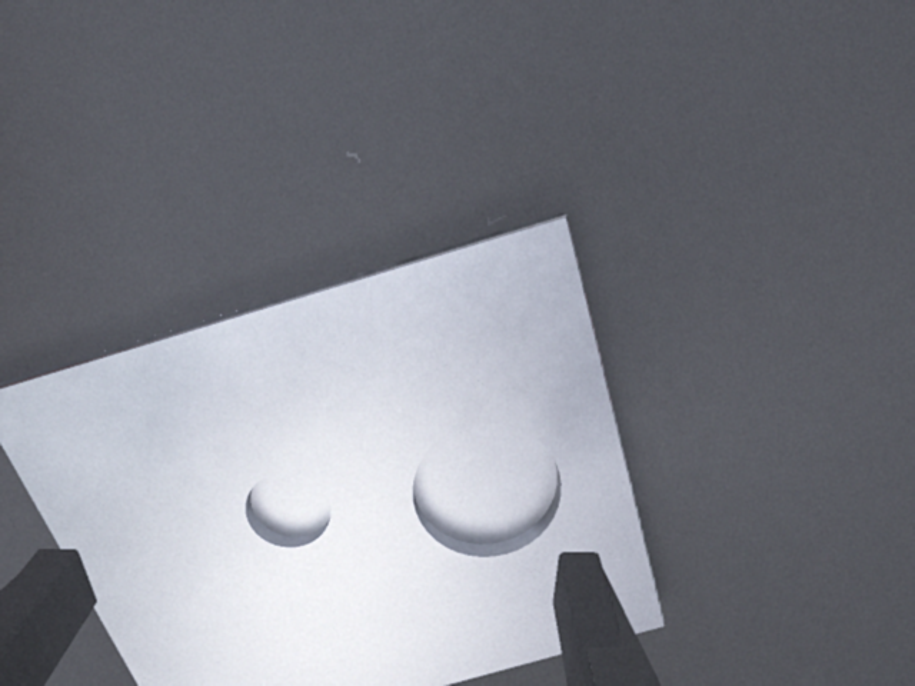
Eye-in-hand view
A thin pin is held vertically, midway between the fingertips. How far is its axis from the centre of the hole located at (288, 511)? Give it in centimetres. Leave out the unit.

1.4

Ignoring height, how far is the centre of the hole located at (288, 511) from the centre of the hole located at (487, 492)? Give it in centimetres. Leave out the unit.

4.8

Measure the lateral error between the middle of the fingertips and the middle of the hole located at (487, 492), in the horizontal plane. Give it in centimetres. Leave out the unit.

3.4

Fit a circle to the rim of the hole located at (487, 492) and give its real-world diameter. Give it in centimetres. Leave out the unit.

3.6

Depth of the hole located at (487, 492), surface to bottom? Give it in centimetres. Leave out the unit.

0.5

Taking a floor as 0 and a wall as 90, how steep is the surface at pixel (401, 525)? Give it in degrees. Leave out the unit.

0

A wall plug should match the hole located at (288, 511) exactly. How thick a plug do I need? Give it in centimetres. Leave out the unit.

2.0

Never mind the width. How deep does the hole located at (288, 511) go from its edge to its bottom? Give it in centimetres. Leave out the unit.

0.5

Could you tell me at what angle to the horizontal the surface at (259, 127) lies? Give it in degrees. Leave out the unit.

0

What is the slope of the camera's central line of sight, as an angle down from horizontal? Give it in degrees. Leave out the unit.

74

